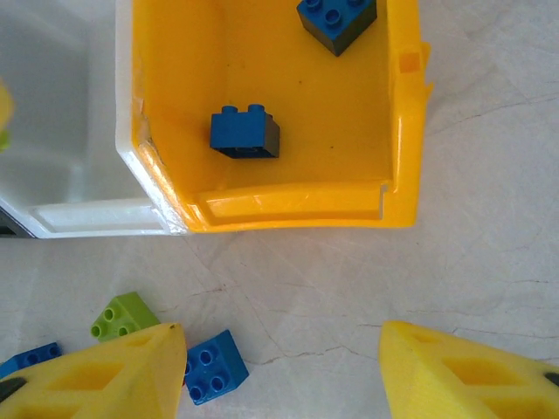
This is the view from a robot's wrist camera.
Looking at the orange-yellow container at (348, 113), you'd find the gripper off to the left in this shot.
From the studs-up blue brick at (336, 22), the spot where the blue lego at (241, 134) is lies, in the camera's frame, 5.0 cm left, 5.9 cm down and 0.4 cm forward.
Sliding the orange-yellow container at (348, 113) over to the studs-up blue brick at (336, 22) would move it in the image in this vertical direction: up.
